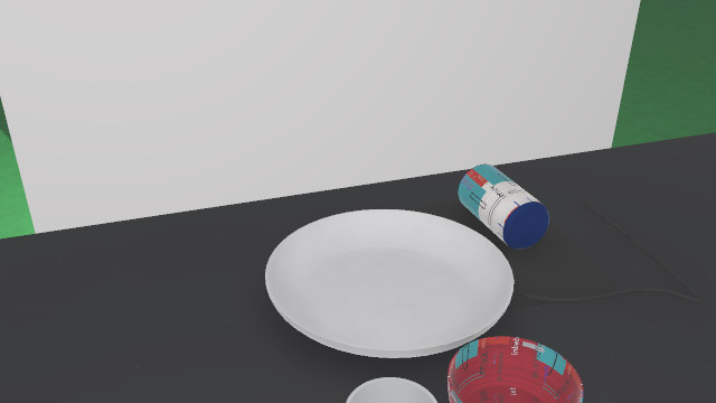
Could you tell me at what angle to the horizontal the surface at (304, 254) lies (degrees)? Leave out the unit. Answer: 30
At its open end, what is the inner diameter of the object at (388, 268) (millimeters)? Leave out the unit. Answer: 266
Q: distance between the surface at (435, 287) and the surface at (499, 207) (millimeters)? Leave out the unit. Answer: 139
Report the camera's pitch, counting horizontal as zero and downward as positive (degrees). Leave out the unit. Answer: 28
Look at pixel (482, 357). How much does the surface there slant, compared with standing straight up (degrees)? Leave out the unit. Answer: 11
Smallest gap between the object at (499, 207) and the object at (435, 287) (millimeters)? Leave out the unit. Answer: 32
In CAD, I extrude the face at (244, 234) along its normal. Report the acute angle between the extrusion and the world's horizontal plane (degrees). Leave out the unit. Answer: 90
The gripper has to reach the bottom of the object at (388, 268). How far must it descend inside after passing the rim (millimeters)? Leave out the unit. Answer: 32
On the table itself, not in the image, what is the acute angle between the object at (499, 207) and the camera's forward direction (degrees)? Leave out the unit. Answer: 21
